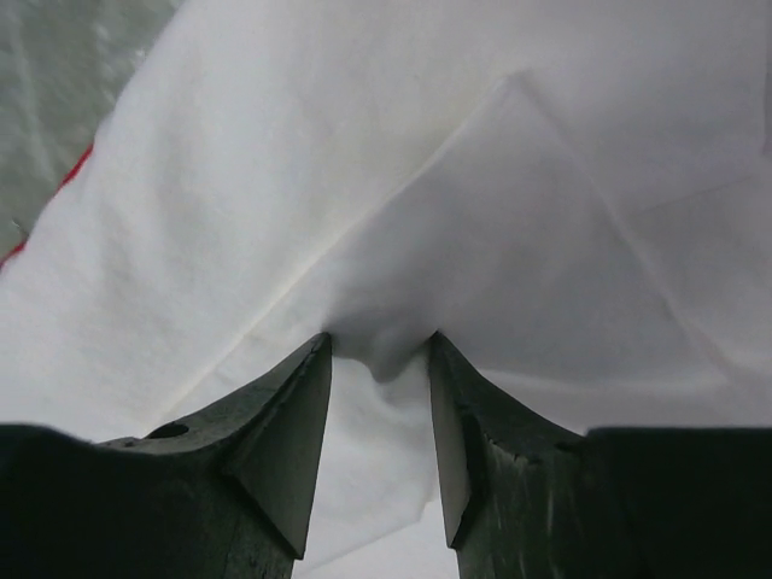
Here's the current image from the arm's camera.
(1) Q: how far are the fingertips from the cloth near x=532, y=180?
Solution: approx. 0.067 m
